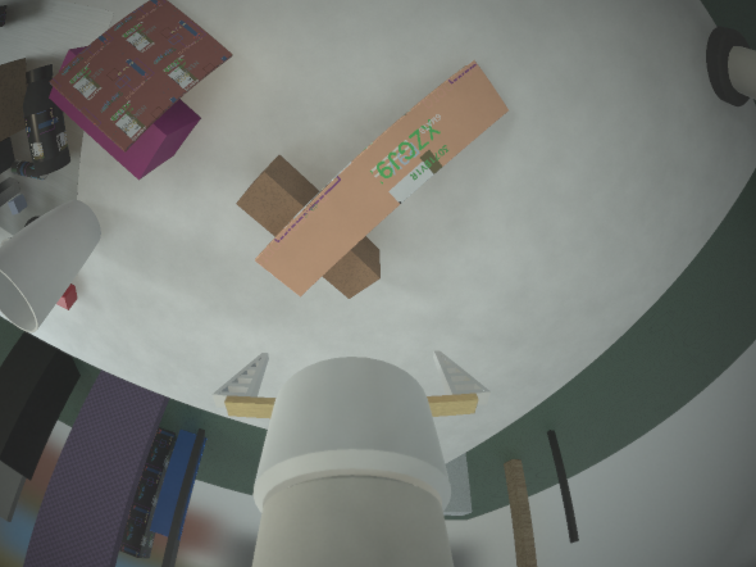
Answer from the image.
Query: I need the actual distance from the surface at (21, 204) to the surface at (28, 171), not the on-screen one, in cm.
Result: about 7.6cm
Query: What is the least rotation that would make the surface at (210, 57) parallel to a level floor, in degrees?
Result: about 46 degrees
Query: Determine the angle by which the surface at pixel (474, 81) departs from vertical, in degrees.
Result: about 75 degrees
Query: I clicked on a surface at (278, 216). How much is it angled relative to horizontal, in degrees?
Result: about 0 degrees
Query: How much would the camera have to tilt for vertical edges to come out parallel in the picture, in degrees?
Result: about 51 degrees
